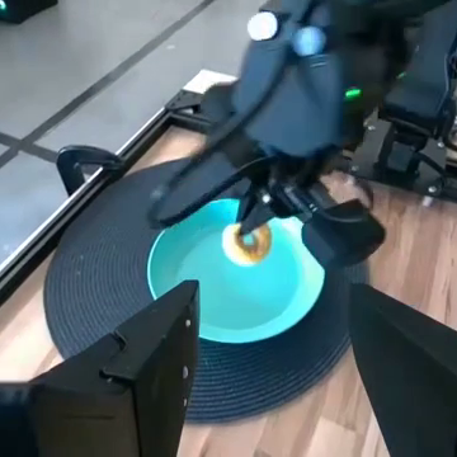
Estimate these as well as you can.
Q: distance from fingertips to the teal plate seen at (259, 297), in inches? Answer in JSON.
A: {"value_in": 14.4}
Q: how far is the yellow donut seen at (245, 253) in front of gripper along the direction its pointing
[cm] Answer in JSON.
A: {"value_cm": 27.9}
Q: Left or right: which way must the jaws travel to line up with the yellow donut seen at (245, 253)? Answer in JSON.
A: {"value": "left"}
